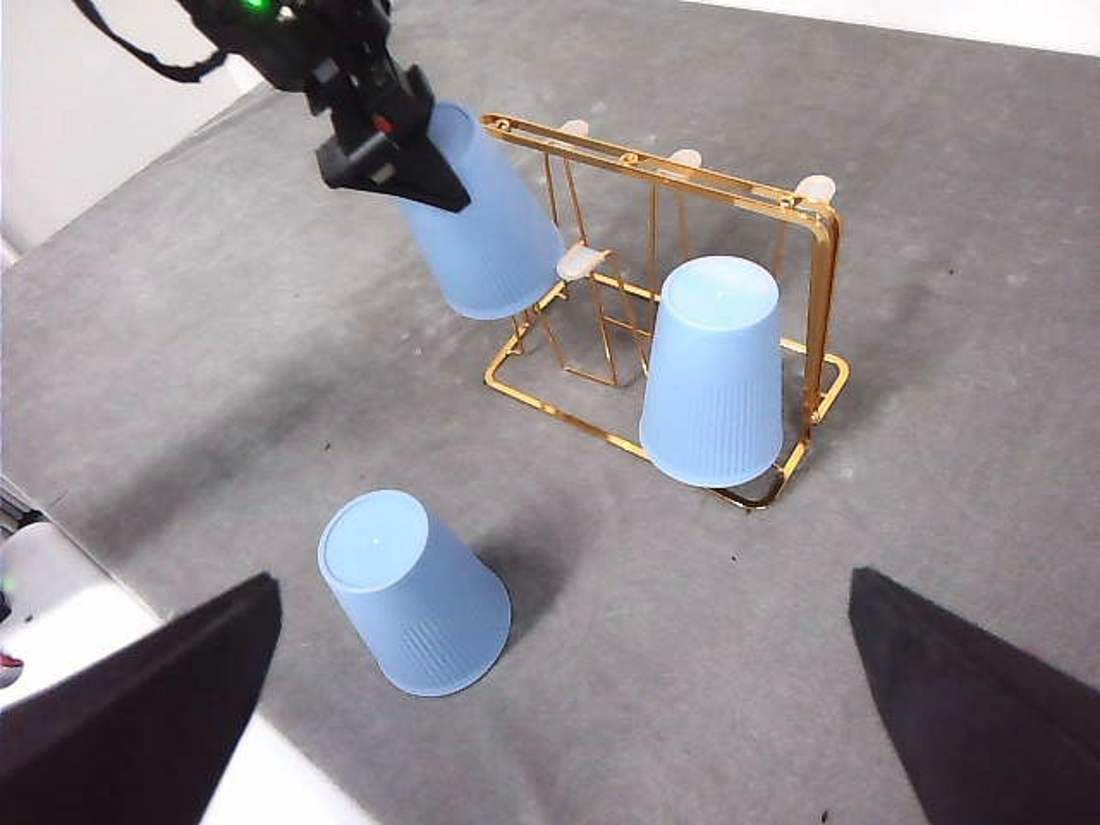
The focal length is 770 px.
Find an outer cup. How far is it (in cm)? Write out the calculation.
Pixel: (425, 605)
Edges: (364, 640), (461, 543)
Size in the image = sqrt((461 - 364)^2 + (640 - 543)^2) = 137 px
Real size ≈ 6.7 cm
Depth = focal length * real size / size in the image = 770 * 6.7 / 137 = 37.7 cm
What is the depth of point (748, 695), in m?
0.402
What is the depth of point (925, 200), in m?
0.592
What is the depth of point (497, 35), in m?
0.887
